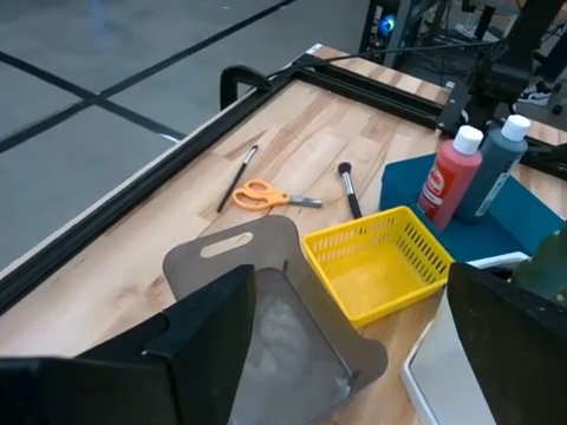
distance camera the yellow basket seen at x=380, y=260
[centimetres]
about 49.2 centimetres
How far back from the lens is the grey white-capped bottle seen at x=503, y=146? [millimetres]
about 474 millimetres
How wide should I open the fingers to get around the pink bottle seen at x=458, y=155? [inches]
about 1.8 inches
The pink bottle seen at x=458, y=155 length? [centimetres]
about 12.4 centimetres
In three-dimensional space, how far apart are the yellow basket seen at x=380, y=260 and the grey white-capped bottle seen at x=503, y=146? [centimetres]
about 20.8 centimetres
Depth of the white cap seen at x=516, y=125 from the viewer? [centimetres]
about 46.1 centimetres
